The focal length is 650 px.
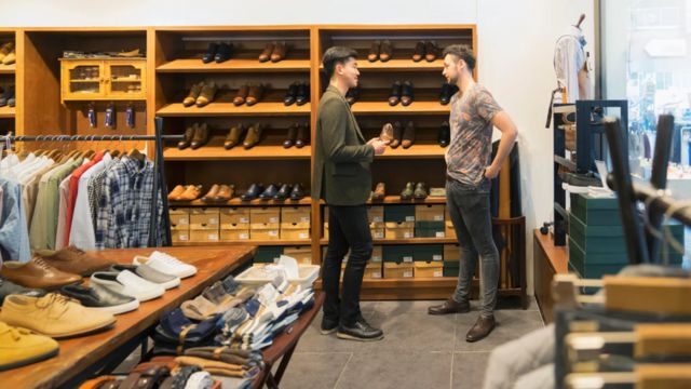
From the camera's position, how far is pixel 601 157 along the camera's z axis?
164 inches

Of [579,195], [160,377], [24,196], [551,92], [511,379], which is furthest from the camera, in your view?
[551,92]

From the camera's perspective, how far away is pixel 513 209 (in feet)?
14.8

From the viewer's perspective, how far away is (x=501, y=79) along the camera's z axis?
4750mm

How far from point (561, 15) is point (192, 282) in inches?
138

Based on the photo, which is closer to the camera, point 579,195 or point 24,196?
point 579,195

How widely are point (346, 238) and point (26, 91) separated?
9.20 ft

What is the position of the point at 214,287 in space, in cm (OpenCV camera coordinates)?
(-43, 31, 214)

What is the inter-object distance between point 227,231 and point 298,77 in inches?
52.9

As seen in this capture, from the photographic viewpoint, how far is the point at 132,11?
196 inches

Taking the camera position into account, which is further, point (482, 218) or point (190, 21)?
point (190, 21)

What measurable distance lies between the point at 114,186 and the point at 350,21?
230 cm

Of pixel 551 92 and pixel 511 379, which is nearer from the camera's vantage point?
pixel 511 379

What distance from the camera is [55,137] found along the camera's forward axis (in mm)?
3303

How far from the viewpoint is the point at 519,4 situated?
15.5ft

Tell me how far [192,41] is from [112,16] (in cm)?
62

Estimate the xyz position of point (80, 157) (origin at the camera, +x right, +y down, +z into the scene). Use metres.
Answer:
(-1.52, -0.21, 3.74)

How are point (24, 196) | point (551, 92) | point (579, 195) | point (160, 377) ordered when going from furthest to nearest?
point (551, 92), point (24, 196), point (579, 195), point (160, 377)

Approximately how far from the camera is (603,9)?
444 cm

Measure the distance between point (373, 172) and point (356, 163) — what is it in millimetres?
1445

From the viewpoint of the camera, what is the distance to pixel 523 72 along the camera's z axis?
4.73 m

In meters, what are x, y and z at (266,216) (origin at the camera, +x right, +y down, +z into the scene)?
(-0.58, 0.16, 4.72)

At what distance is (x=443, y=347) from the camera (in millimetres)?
3598
